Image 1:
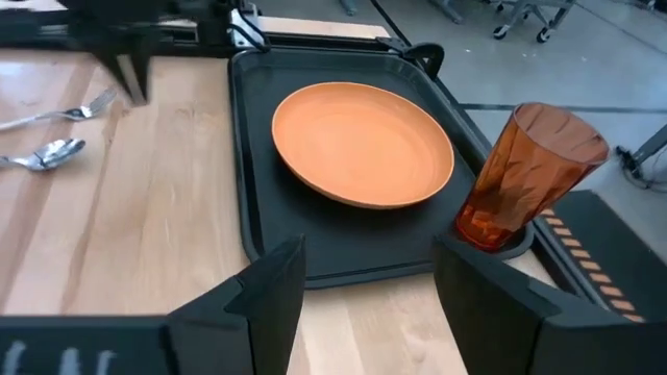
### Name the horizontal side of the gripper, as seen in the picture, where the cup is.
right

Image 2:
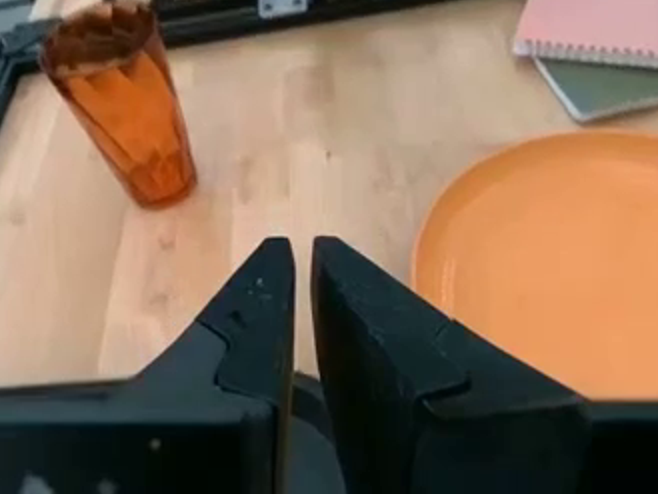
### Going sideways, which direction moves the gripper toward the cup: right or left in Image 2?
left

